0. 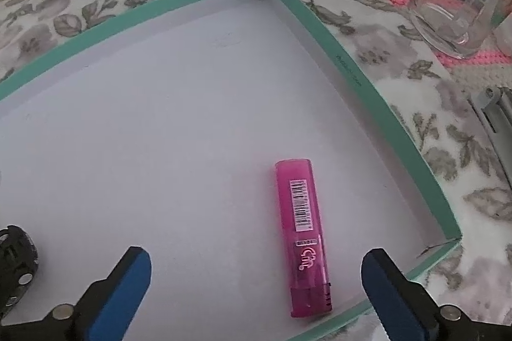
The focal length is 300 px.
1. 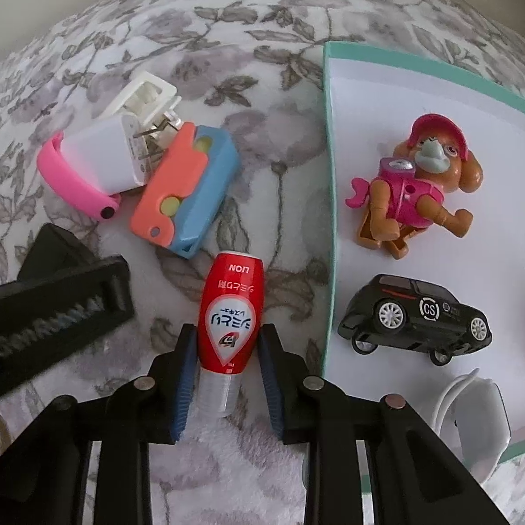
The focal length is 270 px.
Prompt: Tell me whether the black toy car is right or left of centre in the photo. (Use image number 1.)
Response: right

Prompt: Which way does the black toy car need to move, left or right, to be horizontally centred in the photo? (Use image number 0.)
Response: right

